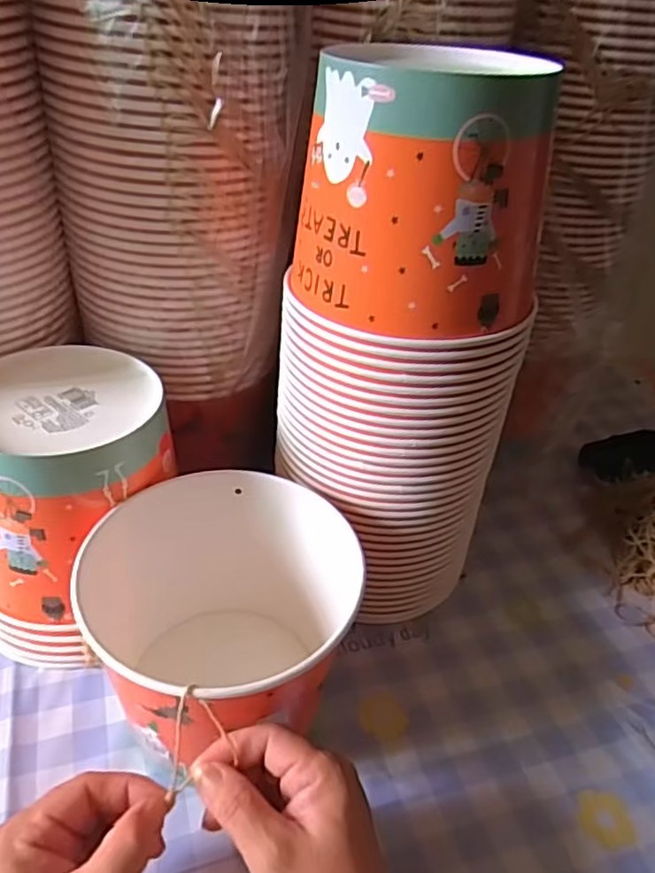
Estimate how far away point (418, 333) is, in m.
0.379
